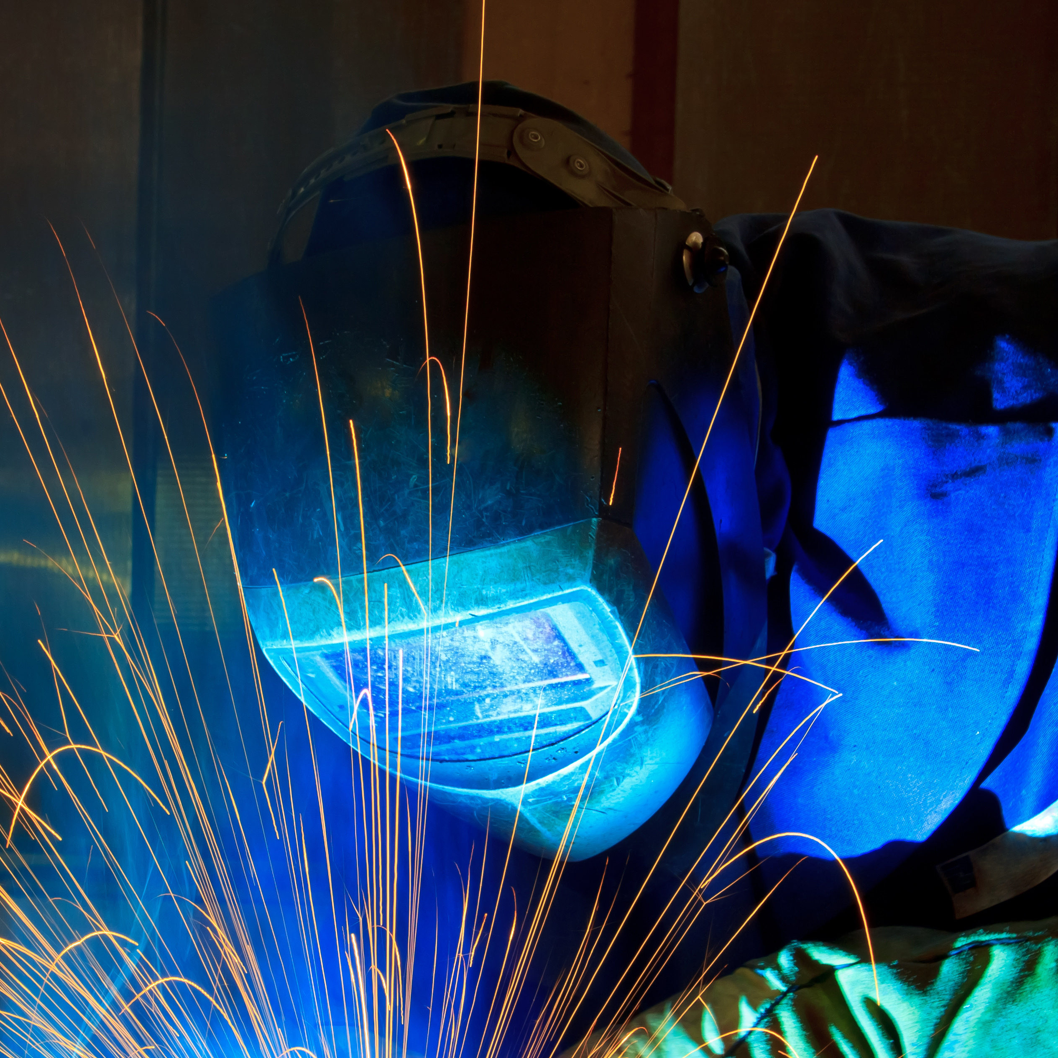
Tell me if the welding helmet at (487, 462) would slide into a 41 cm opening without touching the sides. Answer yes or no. Yes.
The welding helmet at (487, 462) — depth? 24.7 in.
